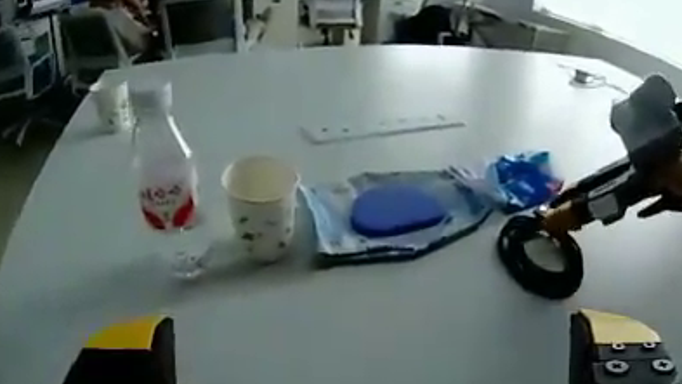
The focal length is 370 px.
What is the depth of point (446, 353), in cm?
25.9
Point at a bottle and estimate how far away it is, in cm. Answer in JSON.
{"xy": [163, 157], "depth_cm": 24.1}
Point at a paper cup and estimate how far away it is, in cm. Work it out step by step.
Location: (261, 183)
Endpoints: (261, 157), (261, 261)
Apparent size = 261 - 157 = 104 px
Physical size: about 9.7 cm
Depth = focal length * physical size / apparent size = 370 * 9.7 / 104 = 34.5 cm
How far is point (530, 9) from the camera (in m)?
2.530
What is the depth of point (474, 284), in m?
0.326
